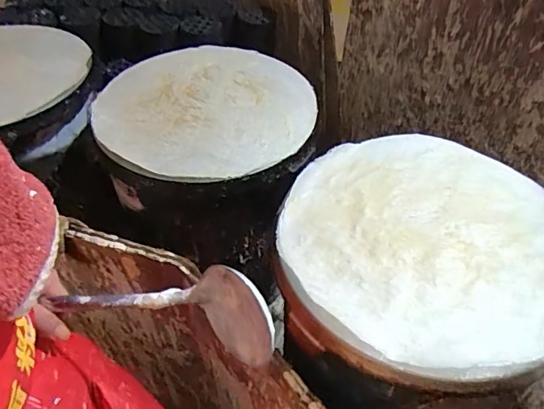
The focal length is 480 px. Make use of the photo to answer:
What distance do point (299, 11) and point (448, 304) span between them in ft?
3.02

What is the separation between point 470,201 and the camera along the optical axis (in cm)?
66.1

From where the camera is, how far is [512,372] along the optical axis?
0.50 m

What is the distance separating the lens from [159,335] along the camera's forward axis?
96.8cm

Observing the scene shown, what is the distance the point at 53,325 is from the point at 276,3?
1119 mm

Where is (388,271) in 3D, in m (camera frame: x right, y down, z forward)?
(0.142, 0.081, 0.585)

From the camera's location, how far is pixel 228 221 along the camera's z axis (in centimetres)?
79.8

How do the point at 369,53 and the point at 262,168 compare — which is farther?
the point at 369,53

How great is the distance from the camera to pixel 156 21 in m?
1.21

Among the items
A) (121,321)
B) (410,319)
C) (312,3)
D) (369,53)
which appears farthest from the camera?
(369,53)

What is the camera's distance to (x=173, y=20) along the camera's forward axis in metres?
1.21

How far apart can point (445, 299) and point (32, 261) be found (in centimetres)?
44.8

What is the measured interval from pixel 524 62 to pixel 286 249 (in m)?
0.61

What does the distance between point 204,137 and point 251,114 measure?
0.09 metres

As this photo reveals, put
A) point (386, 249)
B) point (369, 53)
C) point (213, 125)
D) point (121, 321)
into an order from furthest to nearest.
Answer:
point (369, 53) > point (121, 321) > point (213, 125) > point (386, 249)

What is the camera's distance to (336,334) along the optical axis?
1.767ft

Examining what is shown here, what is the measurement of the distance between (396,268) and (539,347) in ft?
0.55

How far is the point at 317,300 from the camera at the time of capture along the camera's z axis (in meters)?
0.55

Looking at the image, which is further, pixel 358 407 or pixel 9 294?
pixel 358 407

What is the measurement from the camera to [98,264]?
799 mm

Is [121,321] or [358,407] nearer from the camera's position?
[358,407]

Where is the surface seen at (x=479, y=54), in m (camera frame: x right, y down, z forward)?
(0.432, -0.312, 1.003)

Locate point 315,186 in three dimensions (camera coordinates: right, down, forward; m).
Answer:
(0.061, -0.025, 0.681)
